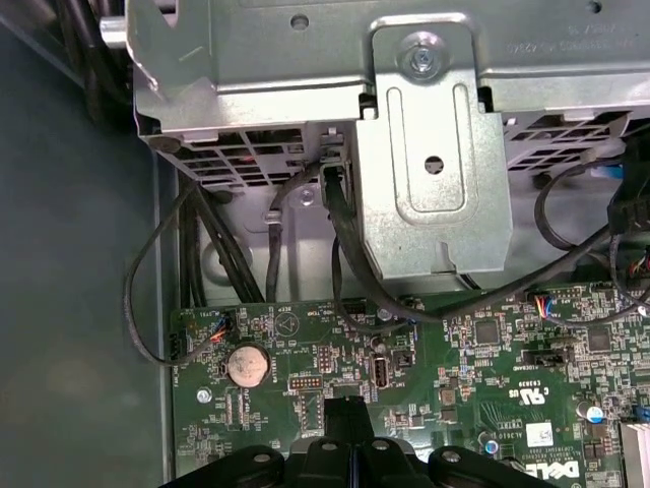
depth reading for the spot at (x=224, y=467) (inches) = 4
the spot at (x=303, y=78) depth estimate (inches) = 5
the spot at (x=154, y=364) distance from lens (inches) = 8
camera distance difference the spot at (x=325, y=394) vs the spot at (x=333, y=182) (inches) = 2
